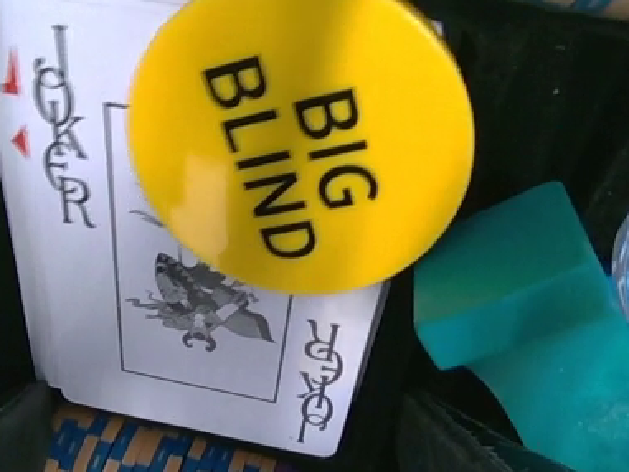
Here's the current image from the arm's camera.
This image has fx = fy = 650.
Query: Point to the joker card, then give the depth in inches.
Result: (132, 320), 4.8 inches
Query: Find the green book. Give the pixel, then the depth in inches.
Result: no green book visible
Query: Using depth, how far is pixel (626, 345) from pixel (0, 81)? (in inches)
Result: 4.0
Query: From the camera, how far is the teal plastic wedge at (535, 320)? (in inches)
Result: 3.7
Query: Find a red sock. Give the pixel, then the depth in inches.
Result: not visible
